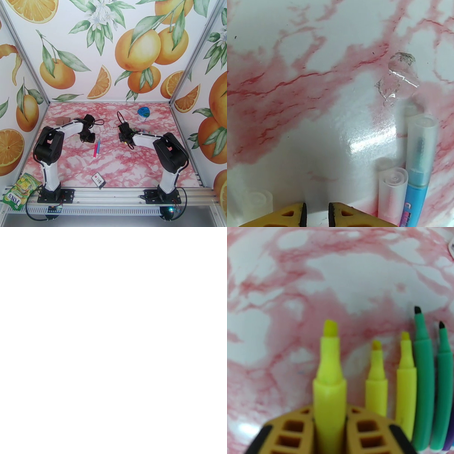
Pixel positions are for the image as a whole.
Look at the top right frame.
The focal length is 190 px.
How far sideways must you move the gripper to be aligned with the blue pen at 415,202? Use a full sentence.
The horizontal offset in the image from the tool tip to the blue pen at 415,202 is 5.3 cm right.
Give me the range from the camera to the blue pen at 415,202. Use a full sentence.
The distance between the lens and the blue pen at 415,202 is 8.9 cm.
